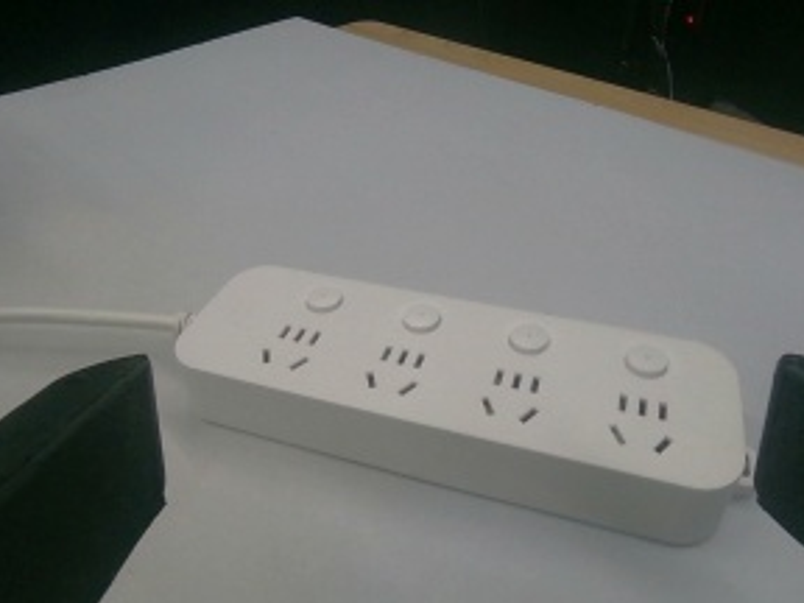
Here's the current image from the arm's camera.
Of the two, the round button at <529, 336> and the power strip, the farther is the round button.
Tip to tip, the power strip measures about 19.9 centimeters.
